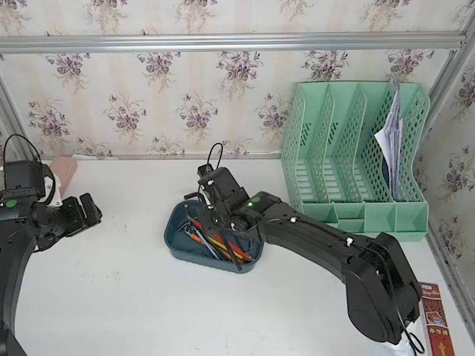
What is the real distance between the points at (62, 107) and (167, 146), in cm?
32.8
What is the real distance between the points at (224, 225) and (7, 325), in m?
0.383
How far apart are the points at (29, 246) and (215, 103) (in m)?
0.726
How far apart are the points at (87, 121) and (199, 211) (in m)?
0.538
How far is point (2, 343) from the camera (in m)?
0.411
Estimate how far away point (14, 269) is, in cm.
51.6
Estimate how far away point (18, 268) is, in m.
0.526
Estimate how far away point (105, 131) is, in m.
1.202
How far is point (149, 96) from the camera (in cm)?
111.0
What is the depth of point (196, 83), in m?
1.094
